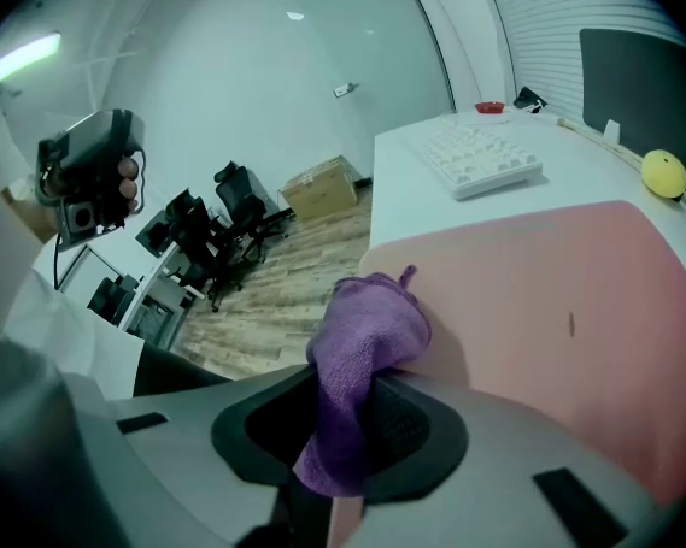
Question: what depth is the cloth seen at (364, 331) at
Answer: 9.7 centimeters

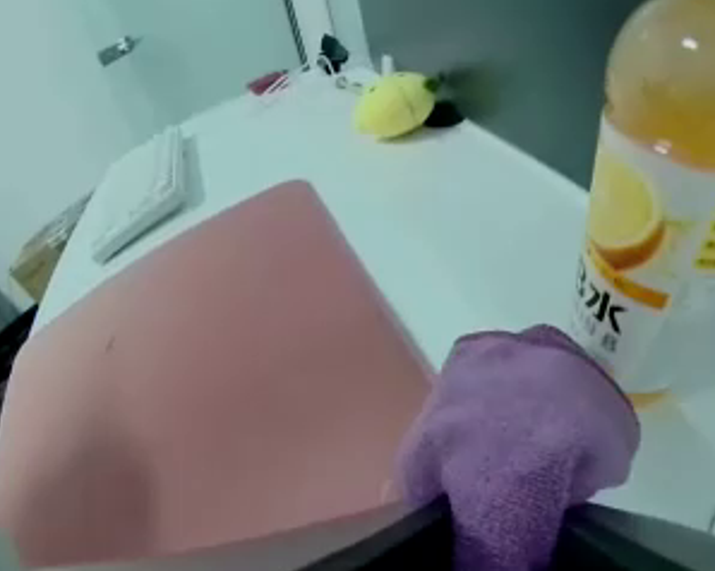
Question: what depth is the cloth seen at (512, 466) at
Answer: 7.8 centimeters

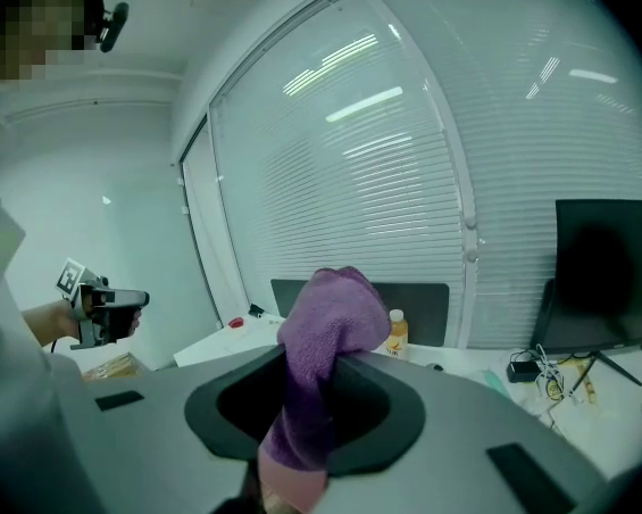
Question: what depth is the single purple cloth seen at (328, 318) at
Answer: 9.5 centimeters

